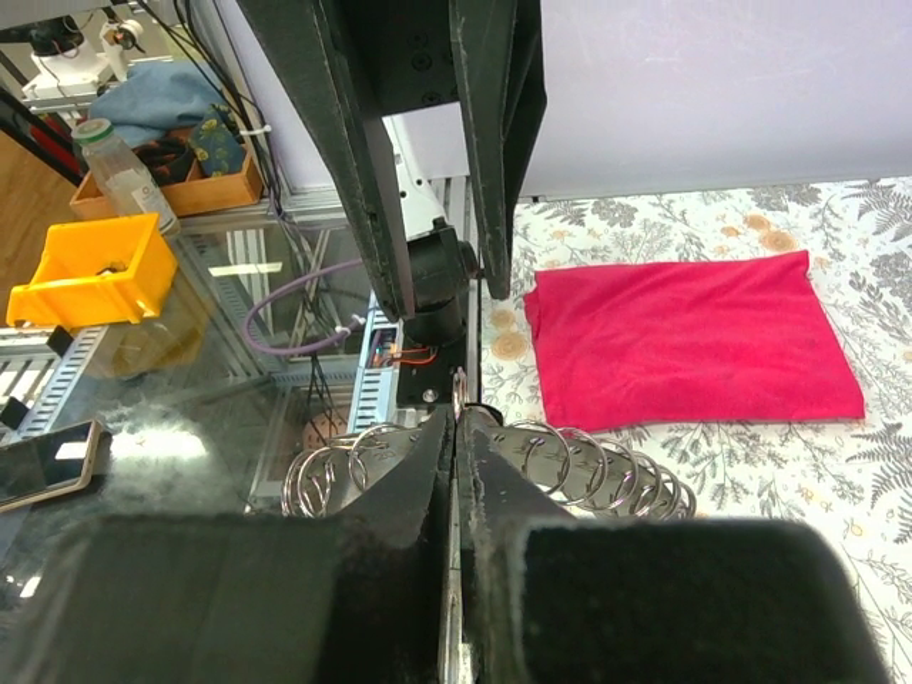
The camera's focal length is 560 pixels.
What size is the magenta cloth along its longest edge?
1. 30 cm
2. 14 cm
3. 20 cm
1

depth from camera for the yellow bin
1. 159 cm
2. 73 cm
2

Can you measure the magenta cloth at 727,341 to the yellow bin at 96,257?
1. 46 cm
2. 132 cm
3. 78 cm
3

